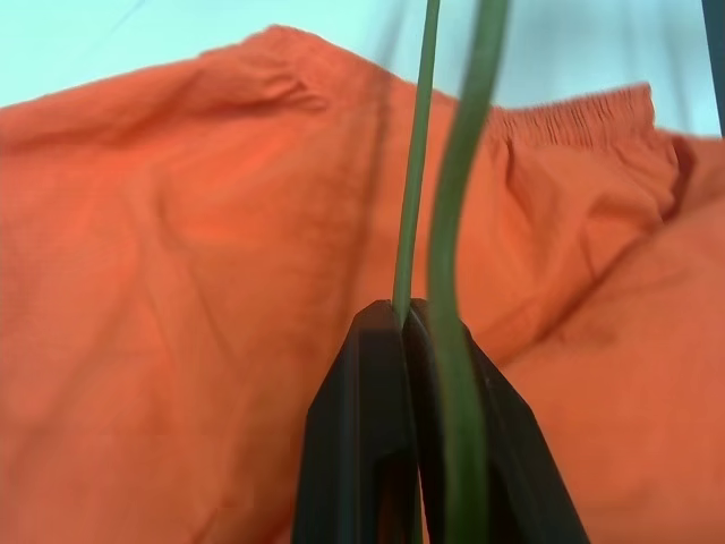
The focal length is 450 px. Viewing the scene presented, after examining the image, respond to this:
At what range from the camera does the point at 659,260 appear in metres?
0.169

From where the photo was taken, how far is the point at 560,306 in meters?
0.172

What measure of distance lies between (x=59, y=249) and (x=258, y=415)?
0.106m

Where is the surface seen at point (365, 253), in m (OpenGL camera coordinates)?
(0.001, 0.008, -0.177)

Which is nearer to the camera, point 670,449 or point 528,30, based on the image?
point 670,449

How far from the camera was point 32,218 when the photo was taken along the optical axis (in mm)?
184

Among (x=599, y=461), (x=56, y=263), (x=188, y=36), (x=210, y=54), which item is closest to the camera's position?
(x=599, y=461)

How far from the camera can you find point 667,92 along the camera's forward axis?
0.272 metres

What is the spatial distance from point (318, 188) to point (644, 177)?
0.485ft

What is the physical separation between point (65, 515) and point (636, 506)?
16.7 cm

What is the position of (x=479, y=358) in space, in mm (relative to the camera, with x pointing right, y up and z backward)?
(19, -14, -75)

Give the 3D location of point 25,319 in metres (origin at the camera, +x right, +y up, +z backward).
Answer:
(-0.122, -0.016, -0.159)

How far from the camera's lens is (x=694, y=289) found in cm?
15.9

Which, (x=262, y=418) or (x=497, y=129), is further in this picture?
(x=497, y=129)

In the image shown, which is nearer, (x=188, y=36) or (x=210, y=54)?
(x=210, y=54)

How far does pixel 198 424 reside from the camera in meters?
0.143

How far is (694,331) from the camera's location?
0.152 m

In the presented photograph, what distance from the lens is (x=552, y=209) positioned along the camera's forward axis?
0.610ft

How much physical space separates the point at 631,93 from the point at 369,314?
200mm

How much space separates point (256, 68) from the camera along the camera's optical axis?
0.733ft

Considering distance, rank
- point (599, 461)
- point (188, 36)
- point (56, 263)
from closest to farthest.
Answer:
point (599, 461)
point (56, 263)
point (188, 36)

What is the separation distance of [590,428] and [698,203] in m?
0.120

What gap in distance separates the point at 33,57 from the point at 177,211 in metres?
0.187
